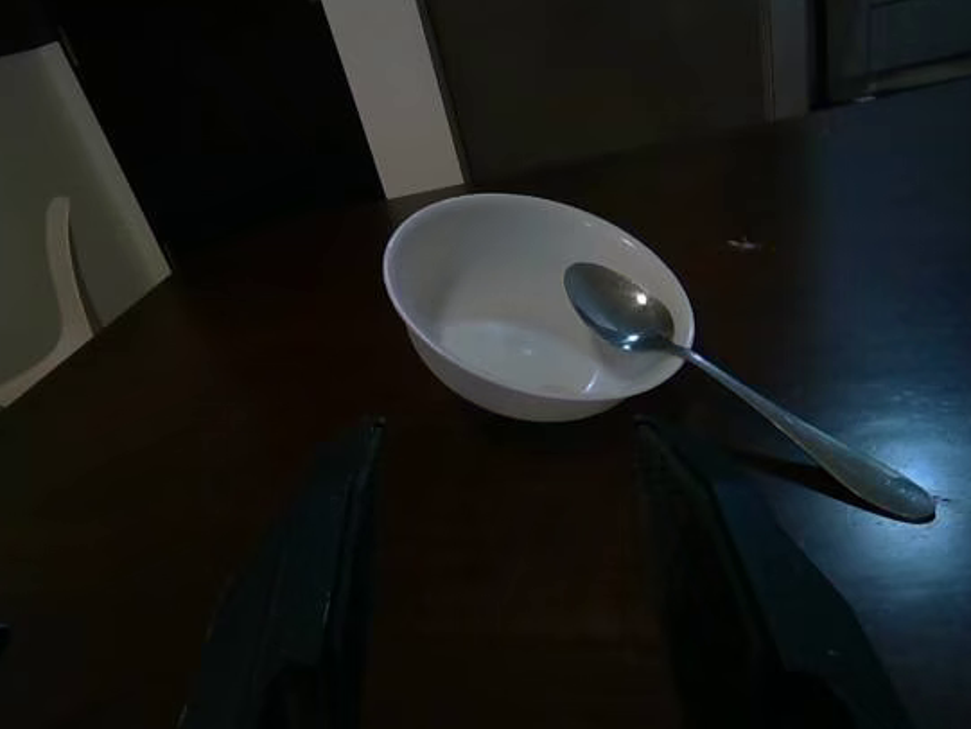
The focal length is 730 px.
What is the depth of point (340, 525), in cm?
7.9
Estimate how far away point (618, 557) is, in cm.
27.8
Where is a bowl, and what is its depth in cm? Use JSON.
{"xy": [476, 264], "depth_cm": 40.5}
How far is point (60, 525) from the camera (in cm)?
42.7
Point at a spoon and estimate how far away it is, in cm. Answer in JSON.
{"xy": [607, 300], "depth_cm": 37.1}
